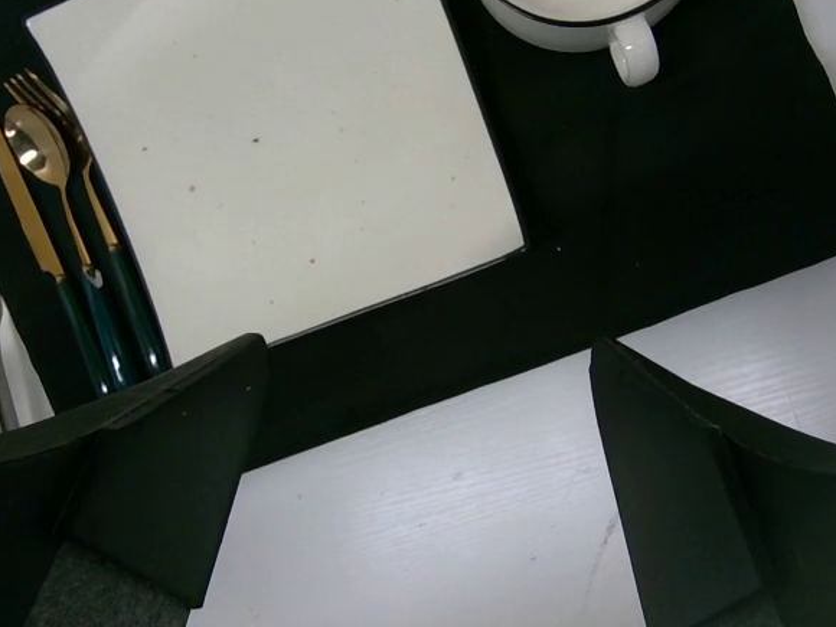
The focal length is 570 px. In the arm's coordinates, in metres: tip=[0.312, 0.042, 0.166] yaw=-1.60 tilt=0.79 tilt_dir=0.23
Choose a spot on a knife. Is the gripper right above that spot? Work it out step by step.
Knife: at (29, 219)
Where the gripper would land: (507, 284)
Gap right in the image: about -0.295 m
Gap up in the image: about 0.030 m
Image right, in the arm's axes = (cos(yaw), sin(yaw)) = (cos(-1.60), sin(-1.60)) = (-0.029, -1.000)
Image up, in the arm's axes = (-sin(yaw), cos(yaw)) = (1.000, -0.029)
Move = gap right * image right + gap up * image up = -0.295 * (-0.029, -1.000) + 0.030 * (1.000, -0.029) = (0.039, 0.294) m
Goal = tip + move = (0.312, 0.042) + (0.039, 0.294) = (0.351, 0.336) m
Distance to move = sqrt(0.039^2 + 0.294^2) = 0.297 m
Lined up (within 0.02 m)? 0.297 >= 0.02, so no
